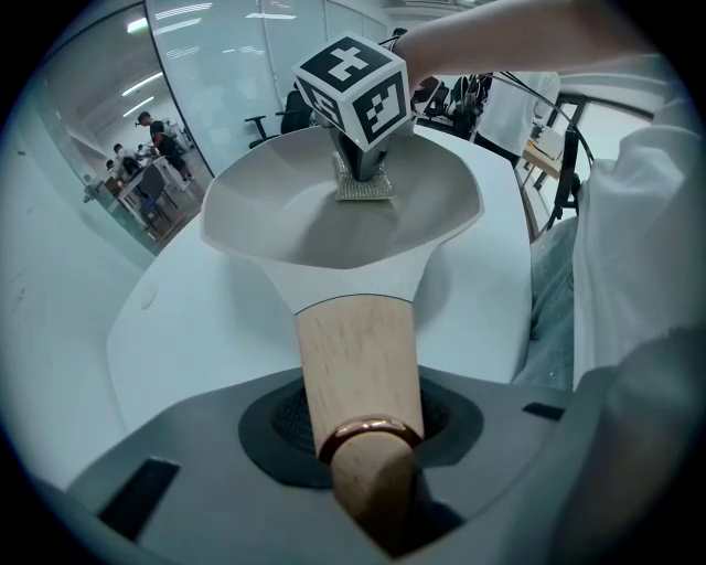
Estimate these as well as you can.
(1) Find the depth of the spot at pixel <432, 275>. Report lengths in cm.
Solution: 19.6 centimetres
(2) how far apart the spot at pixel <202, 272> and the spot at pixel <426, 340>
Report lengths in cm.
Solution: 31.9 centimetres
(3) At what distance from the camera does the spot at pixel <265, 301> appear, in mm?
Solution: 177 millimetres
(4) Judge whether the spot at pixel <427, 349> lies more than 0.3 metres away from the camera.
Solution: no
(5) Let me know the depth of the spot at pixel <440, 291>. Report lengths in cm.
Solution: 18.5 centimetres
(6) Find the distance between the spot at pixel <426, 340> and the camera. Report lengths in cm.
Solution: 15.9 centimetres
